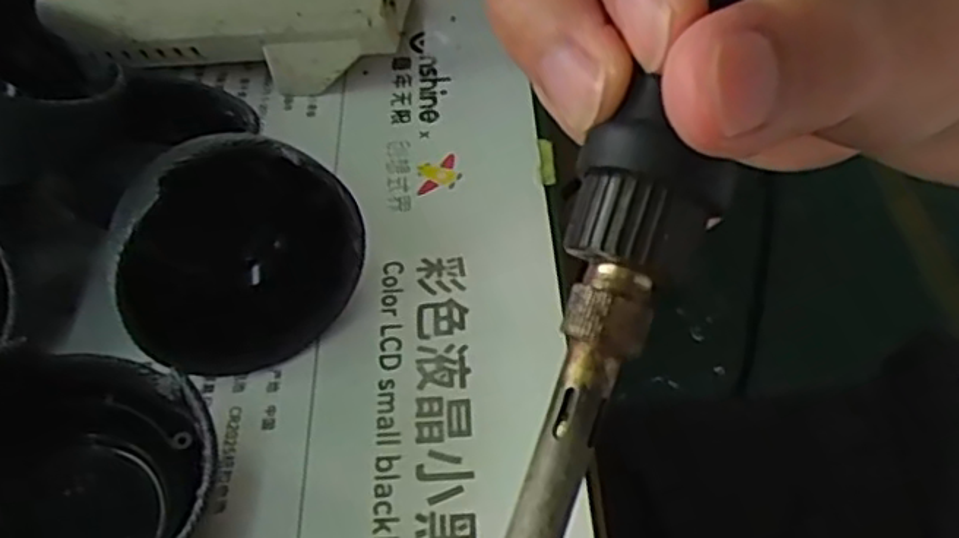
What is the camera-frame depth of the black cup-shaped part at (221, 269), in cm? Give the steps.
Opposite edges: (109, 251), (365, 251)
True span across the line of sight ~ 6.5 cm
Span in the image = 365 - 109 = 256 px
Focal length ~ 850 px
Depth = focal length * true span / span in the image = 850 * 6.5 / 256 = 21.6 cm
